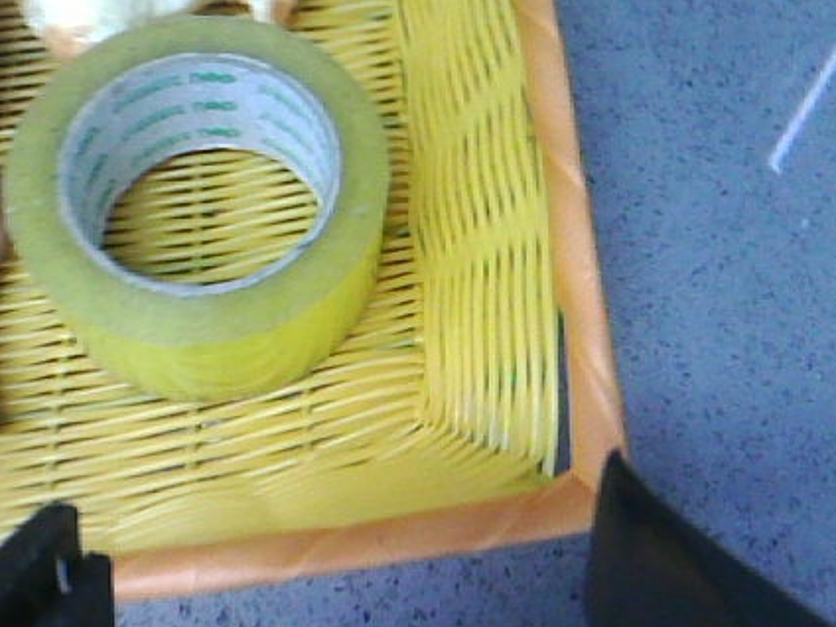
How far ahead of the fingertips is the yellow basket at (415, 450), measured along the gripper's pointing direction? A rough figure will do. 0.15 meters
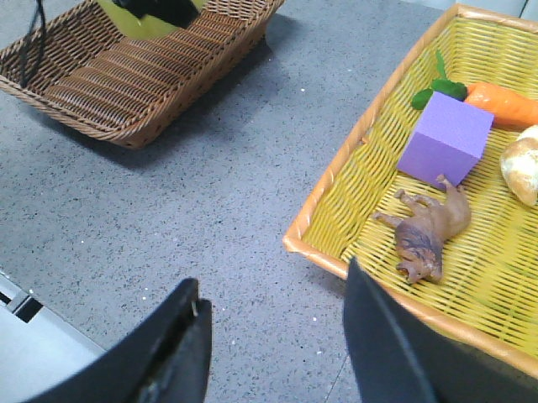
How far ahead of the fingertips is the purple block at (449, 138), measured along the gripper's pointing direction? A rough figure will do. 0.27 meters
